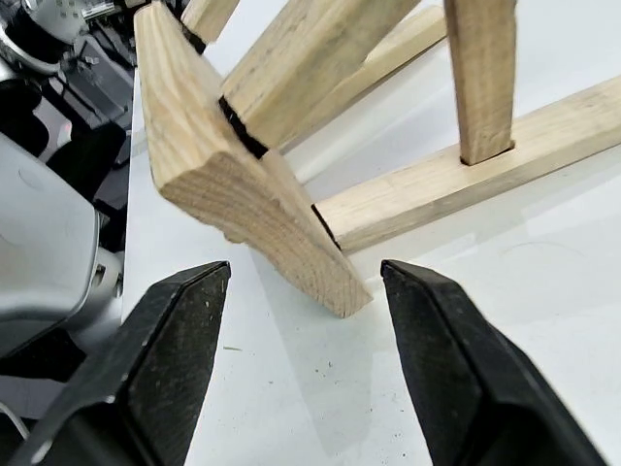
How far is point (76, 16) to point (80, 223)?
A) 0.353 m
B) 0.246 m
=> B
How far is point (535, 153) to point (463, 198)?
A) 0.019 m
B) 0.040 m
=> B
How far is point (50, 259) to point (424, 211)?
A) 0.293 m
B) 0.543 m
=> A
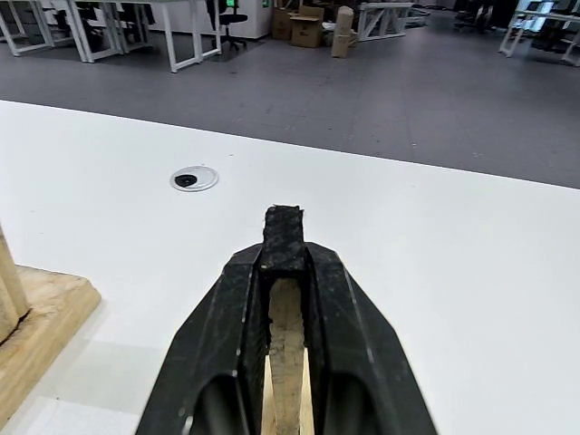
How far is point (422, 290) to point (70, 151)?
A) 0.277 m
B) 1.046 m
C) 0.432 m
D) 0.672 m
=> C
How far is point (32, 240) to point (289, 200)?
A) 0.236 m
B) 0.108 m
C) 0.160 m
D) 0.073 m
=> A
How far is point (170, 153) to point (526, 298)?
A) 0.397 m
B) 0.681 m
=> A
